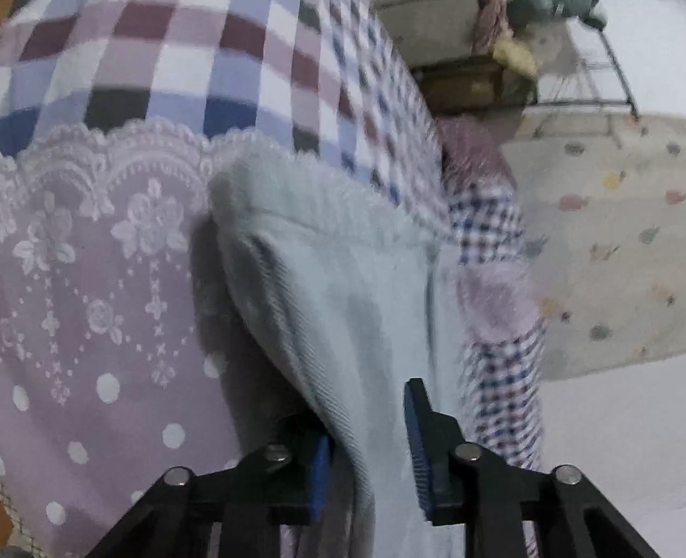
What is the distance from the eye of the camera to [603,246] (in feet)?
3.626

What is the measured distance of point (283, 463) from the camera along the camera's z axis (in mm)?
76

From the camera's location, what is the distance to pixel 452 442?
0.085 metres

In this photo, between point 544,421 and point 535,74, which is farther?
point 544,421

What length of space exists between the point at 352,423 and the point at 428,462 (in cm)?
3.1

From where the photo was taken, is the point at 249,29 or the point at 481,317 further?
the point at 481,317

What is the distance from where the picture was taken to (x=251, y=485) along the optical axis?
0.067 meters

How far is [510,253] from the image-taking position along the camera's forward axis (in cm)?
88.8

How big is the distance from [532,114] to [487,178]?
30.09 inches

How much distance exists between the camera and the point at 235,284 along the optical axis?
0.101 metres

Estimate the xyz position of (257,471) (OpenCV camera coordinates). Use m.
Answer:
(-0.022, 0.048, 0.071)

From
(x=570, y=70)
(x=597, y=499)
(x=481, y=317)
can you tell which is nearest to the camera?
(x=597, y=499)

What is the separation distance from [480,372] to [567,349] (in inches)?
26.31

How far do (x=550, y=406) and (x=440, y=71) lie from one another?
1.494m

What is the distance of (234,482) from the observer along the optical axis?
0.220 feet

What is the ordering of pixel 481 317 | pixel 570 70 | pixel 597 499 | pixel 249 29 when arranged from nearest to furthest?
pixel 597 499 < pixel 249 29 < pixel 481 317 < pixel 570 70

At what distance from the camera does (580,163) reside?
1120mm

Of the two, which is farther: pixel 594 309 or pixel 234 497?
pixel 594 309

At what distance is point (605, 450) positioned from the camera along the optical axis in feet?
3.579

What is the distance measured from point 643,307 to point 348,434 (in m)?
1.625

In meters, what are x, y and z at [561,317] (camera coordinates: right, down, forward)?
(0.939, 0.153, 1.205)

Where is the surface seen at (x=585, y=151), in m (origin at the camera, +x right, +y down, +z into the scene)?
(1.053, -0.596, 1.104)

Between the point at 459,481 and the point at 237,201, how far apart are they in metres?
0.101
